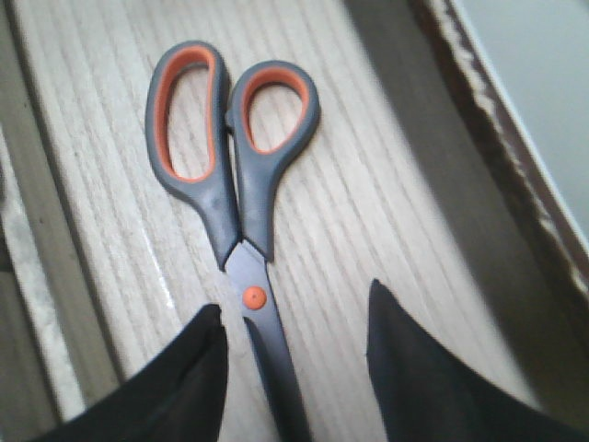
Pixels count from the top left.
Input: Side of the scissors near (240, 230) with respect to the end effector: left or right? Answer in JSON.
Output: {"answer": "left"}
Input: Advance the TCP 5.7 centimetres along its approach direction: would it remain short of the scissors near (240, 230)? Answer in JSON.
Output: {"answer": true}
